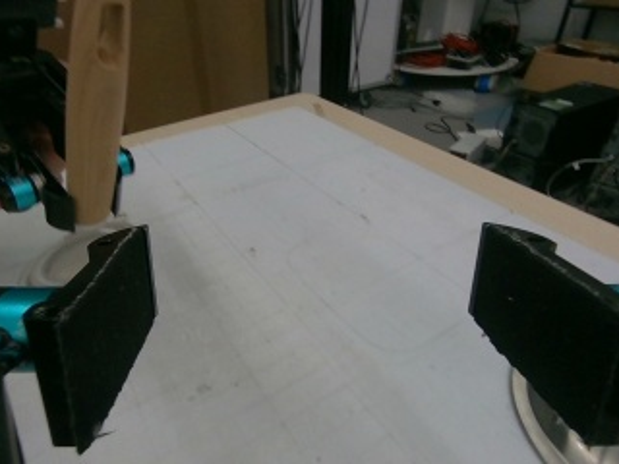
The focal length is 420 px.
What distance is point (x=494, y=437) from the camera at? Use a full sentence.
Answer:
The z-distance from the camera to point (x=494, y=437) is 24.7 cm.
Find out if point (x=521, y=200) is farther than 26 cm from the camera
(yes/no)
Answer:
Yes
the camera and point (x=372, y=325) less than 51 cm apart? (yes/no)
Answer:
Yes
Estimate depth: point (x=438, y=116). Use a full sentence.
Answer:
Point (x=438, y=116) is at a depth of 239.7 cm.
